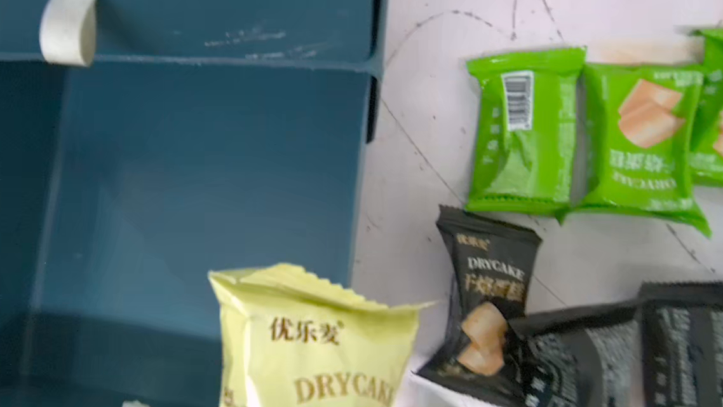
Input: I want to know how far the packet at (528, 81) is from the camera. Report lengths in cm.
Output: About 20.4 centimetres
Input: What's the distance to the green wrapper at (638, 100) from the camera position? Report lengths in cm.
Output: About 19.8 centimetres
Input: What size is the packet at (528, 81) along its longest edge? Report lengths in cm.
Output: About 7.5 centimetres
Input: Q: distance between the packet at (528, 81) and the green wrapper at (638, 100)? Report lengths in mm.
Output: About 49 millimetres
